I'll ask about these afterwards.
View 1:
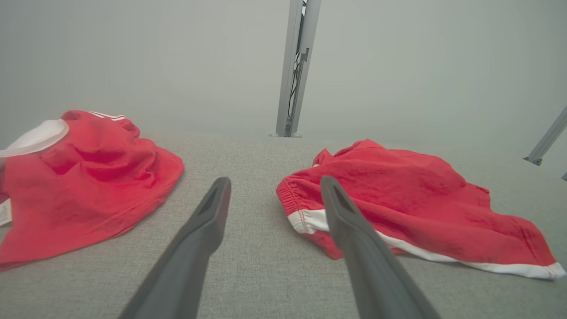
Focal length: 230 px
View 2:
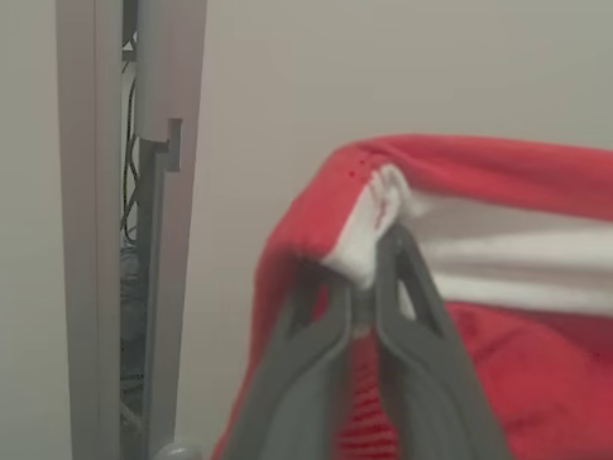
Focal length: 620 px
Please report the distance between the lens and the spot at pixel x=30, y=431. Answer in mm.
412mm

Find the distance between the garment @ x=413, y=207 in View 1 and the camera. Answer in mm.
263mm

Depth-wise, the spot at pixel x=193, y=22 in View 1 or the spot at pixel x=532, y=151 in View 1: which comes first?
the spot at pixel x=193, y=22 in View 1

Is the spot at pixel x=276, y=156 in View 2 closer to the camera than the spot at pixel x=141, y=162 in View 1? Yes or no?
no

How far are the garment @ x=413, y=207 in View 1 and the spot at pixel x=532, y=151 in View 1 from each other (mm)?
1033mm

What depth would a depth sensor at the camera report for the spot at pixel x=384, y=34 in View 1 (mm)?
631mm

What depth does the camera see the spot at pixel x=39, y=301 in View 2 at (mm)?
385mm

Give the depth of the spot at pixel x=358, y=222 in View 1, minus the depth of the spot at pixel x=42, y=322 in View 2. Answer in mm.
-311mm

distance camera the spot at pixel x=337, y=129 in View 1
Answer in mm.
779mm

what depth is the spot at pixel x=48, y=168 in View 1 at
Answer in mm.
214mm

